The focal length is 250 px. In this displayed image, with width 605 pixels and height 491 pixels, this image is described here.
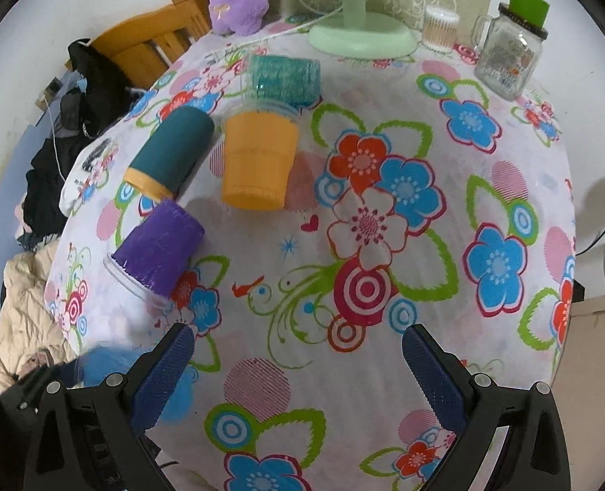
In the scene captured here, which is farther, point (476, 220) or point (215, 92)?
point (215, 92)

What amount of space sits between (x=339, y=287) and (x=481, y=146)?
22.4 centimetres

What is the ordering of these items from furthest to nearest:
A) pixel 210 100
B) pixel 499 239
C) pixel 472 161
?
1. pixel 210 100
2. pixel 472 161
3. pixel 499 239

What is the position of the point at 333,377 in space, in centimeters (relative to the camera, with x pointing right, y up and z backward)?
(2.5, -10.4, -17.9)

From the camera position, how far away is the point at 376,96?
0.823 ft

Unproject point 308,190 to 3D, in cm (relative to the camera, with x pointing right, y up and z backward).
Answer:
(0.6, 5.1, -22.8)

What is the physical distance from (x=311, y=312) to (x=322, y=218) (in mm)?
80

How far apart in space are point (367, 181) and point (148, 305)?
25.3cm

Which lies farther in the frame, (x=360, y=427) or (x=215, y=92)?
(x=215, y=92)

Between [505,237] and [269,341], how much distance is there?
23.8 cm

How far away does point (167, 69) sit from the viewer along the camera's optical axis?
24.14 inches

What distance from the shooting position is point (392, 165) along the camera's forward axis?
0.727 feet

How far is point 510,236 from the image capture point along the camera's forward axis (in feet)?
0.60

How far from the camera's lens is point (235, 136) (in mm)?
185

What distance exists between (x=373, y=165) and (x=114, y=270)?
0.808ft

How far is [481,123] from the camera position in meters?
0.22

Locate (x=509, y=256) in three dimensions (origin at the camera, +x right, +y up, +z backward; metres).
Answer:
(0.195, -0.008, -0.178)

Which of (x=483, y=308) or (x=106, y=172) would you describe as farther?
(x=106, y=172)

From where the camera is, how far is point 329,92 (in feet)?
0.86

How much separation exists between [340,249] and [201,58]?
1.453 ft

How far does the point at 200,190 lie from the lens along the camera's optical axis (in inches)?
9.89

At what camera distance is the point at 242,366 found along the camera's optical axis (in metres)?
0.19

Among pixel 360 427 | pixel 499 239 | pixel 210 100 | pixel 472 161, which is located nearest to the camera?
pixel 360 427
